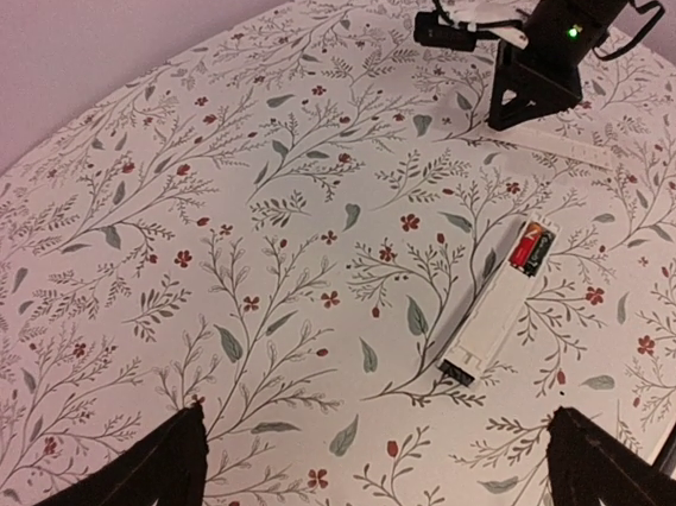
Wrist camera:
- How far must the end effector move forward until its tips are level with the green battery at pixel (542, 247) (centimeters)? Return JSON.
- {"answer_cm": 20.3}
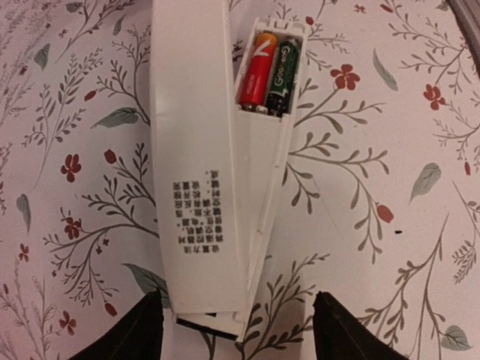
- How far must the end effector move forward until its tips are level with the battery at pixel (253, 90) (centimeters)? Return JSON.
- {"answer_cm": 5.5}
